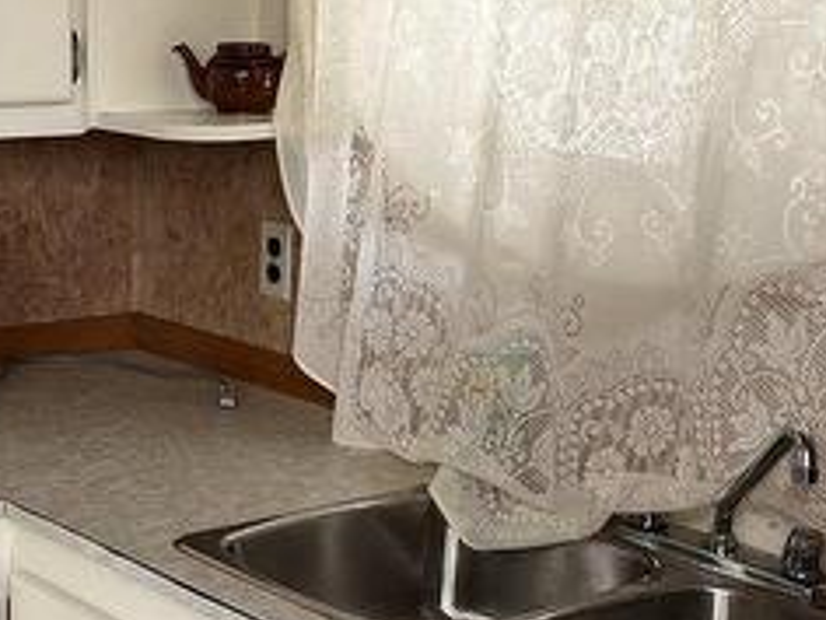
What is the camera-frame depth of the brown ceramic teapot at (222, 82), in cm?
254.1
